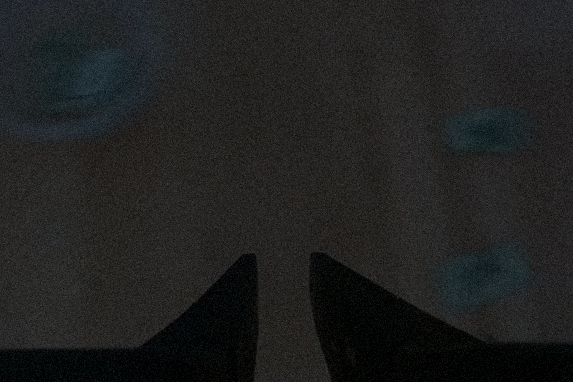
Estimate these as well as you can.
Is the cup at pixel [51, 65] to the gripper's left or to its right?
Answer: left
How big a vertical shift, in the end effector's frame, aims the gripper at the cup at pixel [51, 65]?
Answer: 6 centimetres up
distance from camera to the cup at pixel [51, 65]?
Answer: 23 centimetres
